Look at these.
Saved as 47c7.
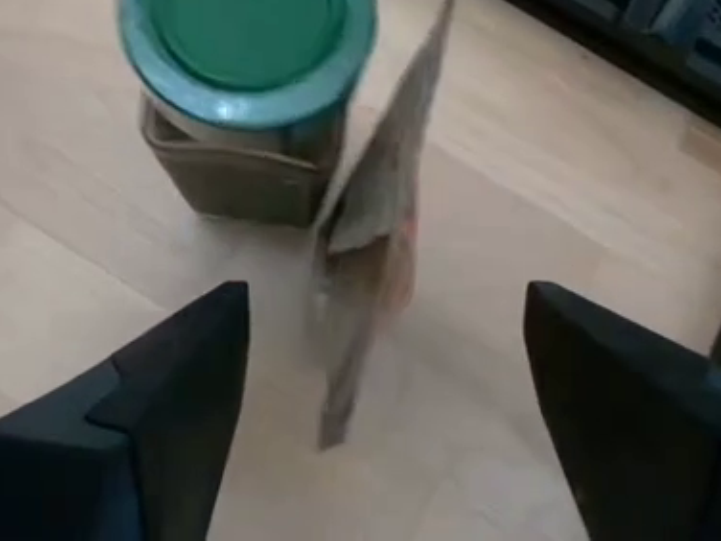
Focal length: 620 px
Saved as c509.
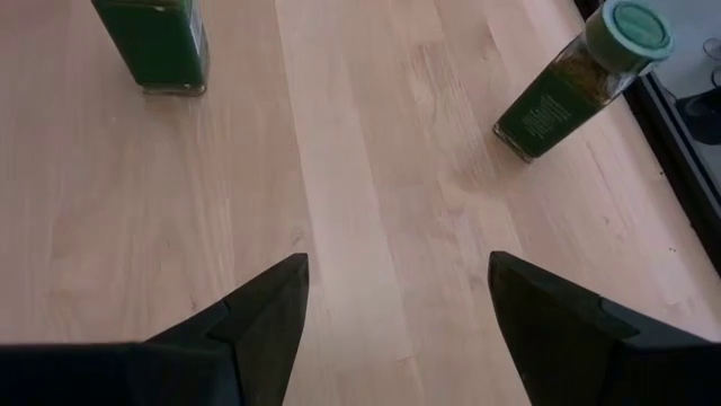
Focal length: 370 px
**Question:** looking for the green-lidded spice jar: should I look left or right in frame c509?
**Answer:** Right.

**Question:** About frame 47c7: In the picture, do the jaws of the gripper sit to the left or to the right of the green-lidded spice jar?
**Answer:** Right.

